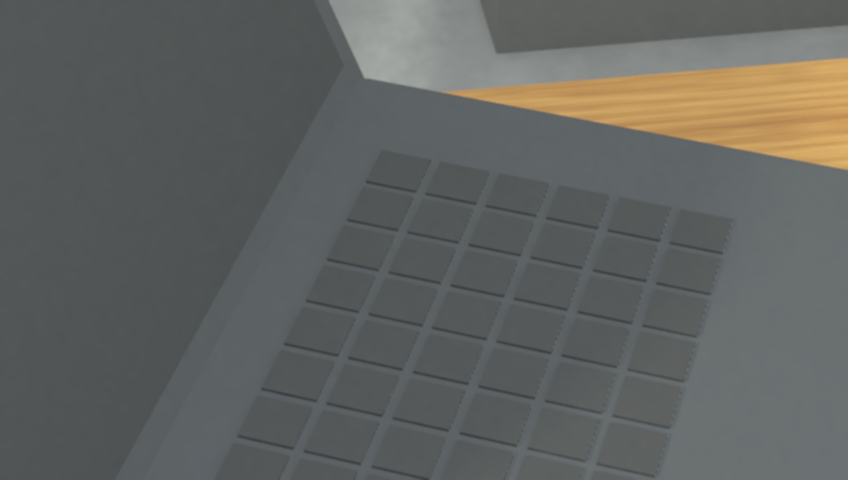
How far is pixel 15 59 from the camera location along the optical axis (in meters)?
0.57

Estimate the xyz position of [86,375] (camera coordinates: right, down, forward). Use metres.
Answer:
(-0.087, 0.035, 0.577)

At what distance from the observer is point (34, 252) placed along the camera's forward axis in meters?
0.56

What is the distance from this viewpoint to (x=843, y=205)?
686 mm

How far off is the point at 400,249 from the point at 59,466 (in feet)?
0.47

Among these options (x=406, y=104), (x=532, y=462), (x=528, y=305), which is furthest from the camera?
(x=406, y=104)

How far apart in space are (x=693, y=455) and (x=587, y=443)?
2.9cm

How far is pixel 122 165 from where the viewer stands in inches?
23.74

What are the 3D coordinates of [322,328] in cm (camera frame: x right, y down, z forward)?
(-2.9, 2.5, 63.9)

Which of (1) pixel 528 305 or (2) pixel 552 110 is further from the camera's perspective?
(2) pixel 552 110

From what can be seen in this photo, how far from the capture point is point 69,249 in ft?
1.89

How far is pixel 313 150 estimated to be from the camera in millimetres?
699

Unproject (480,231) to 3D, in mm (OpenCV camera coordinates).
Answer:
(17, -3, 673)

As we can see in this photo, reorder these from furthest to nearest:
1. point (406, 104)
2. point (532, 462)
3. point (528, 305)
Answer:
point (406, 104), point (528, 305), point (532, 462)

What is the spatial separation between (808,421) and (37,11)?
23.4cm

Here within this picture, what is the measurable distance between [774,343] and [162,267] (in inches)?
6.85

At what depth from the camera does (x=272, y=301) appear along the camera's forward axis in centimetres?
64.9

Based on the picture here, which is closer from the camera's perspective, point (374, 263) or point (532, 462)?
point (532, 462)

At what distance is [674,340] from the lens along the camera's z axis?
638 mm

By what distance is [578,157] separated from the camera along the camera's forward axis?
0.70 meters

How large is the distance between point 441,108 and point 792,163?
0.11m

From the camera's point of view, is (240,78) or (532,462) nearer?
(532,462)

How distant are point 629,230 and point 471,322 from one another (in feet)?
0.21
